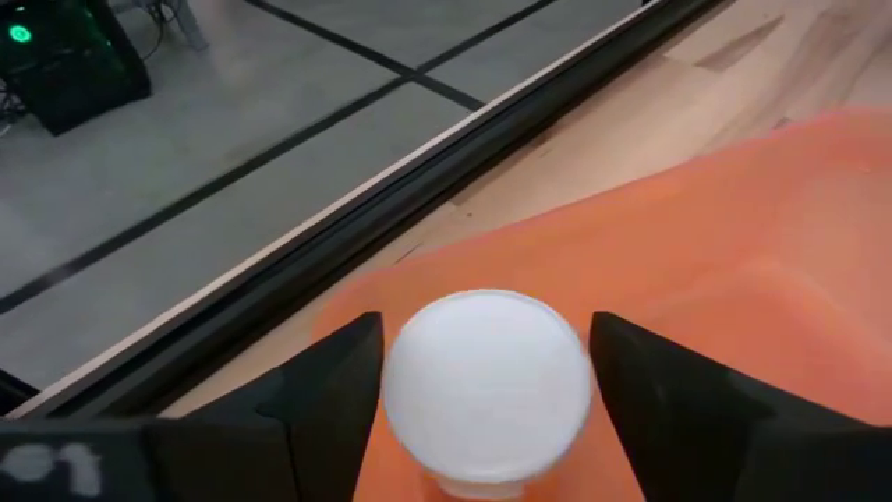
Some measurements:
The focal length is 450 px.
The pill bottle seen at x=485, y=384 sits 1.8 centimetres from the gripper's fingertips.
